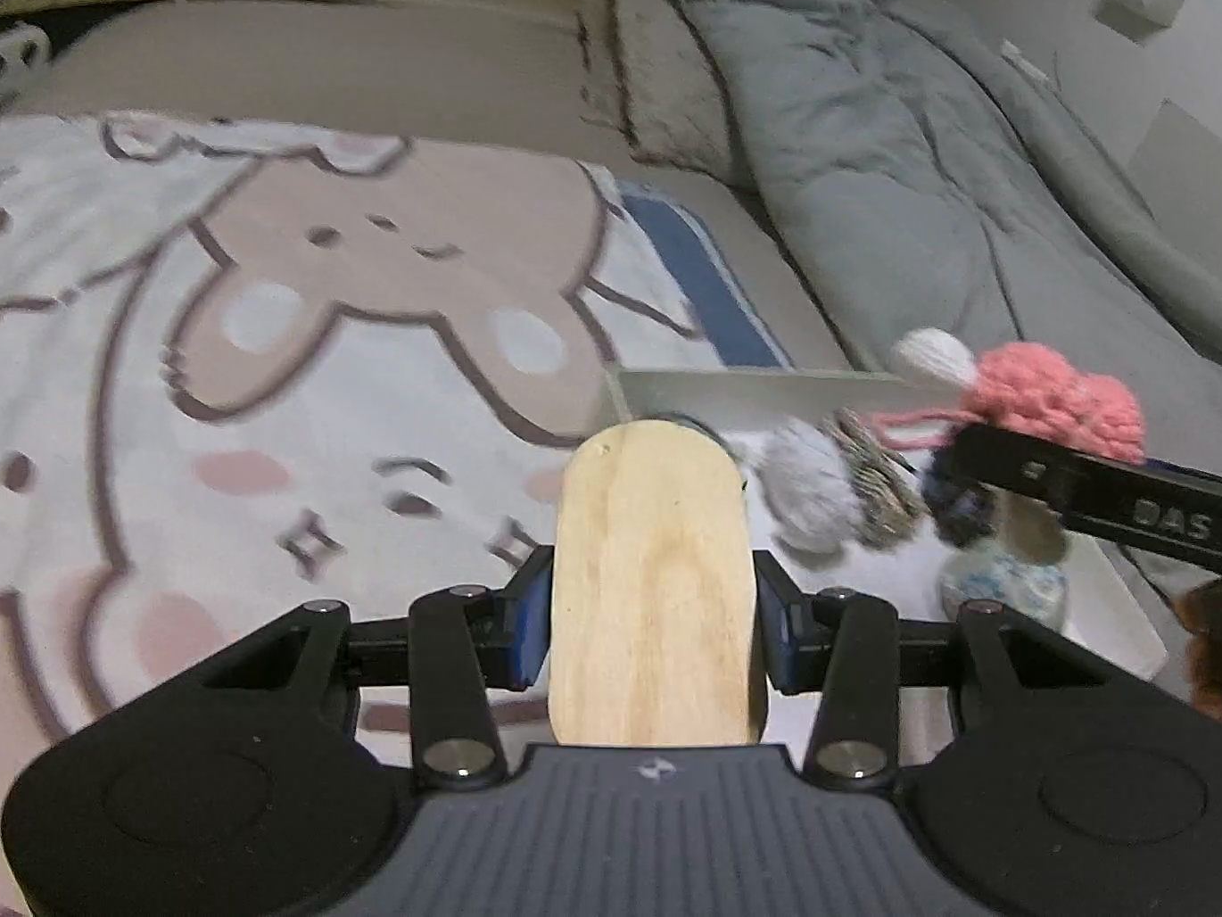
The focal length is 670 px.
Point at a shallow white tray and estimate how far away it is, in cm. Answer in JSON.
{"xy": [743, 403], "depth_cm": 40.3}
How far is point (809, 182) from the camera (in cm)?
64.9
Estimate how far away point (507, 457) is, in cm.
34.8
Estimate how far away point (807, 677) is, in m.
0.102
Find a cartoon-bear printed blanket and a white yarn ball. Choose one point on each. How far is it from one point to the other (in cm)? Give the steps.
Cartoon-bear printed blanket: pixel (247, 371), depth ≈ 31.3 cm
White yarn ball: pixel (817, 512), depth ≈ 34.1 cm
Offset in the image plane ≈ 31.6 cm
Depth offset = 34.1 - 31.3 = 2.8 cm
Straight-line distance = sqrt(offset in the image plane^2 + depth offset^2) = sqrt(31.6^2 + 2.8^2) = 31.7 cm
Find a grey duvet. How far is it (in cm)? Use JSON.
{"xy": [931, 185], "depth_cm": 64.8}
